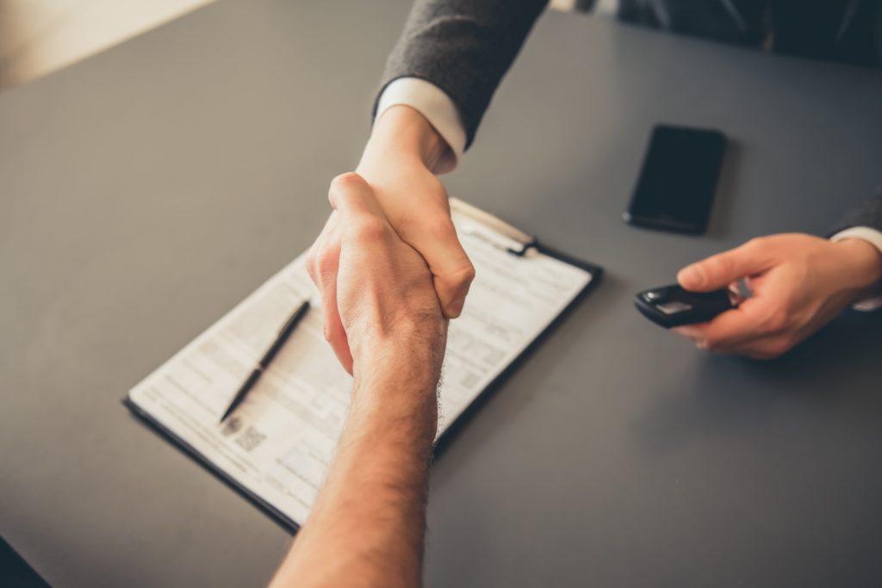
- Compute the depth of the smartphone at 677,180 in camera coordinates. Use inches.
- 27.7 in
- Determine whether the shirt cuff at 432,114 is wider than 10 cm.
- no
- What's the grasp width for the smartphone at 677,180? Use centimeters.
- 6.0 cm
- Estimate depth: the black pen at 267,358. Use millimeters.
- 604 mm
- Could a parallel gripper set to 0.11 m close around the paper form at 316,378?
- no
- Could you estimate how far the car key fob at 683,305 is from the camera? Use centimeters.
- 58.1 cm
